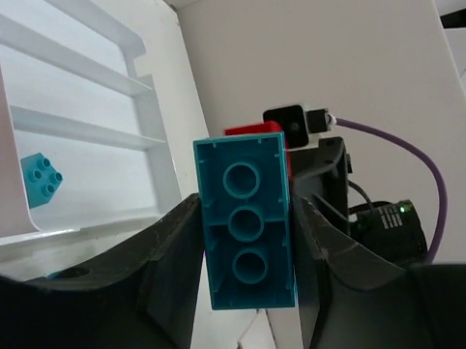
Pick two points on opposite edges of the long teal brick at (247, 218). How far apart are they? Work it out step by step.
True size ≈ 6.2 cm
Edges: (238, 136), (257, 308)
Apparent size = sqrt((257 - 238)^2 + (308 - 136)^2) = 173 px
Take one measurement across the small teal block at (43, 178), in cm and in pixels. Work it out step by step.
True size ≈ 4.3 cm
Edges: (38, 152), (48, 203)
Apparent size = sqrt((48 - 38)^2 + (203 - 152)^2) = 52 px
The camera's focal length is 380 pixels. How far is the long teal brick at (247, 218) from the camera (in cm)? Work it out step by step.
Distance from the camera = focal length * true size / apparent size = 380 * 6.2 / 173 = 13.6 cm
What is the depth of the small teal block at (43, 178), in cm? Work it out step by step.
Distance from the camera = focal length * true size / apparent size = 380 * 4.3 / 52 = 31.4 cm
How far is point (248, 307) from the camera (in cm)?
13.4
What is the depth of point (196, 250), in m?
0.122
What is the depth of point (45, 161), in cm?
31.7
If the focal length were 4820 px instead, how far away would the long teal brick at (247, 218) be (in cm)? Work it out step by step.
Distance from the camera = focal length * true size / apparent size = 4820 * 6.2 / 173 = 172.7 cm
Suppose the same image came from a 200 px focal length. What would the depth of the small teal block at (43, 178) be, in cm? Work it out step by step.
Distance from the camera = focal length * true size / apparent size = 200 * 4.3 / 52 = 16.5 cm
